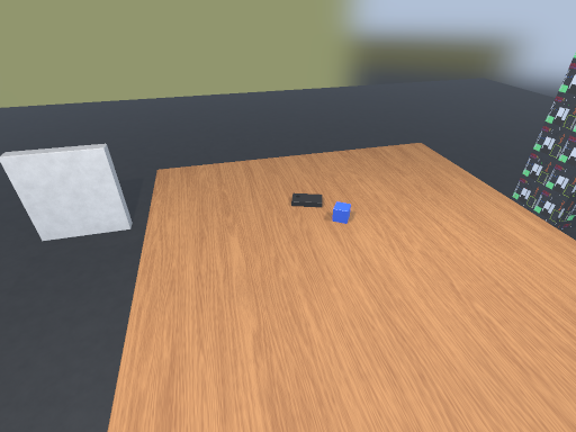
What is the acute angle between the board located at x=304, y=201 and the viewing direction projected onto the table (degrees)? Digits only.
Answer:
84
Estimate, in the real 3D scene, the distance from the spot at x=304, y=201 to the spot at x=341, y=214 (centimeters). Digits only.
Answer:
10.7
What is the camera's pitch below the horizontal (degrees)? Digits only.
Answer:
34
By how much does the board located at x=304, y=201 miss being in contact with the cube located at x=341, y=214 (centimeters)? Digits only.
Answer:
4.0
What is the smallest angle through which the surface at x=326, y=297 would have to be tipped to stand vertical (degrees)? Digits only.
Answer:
90
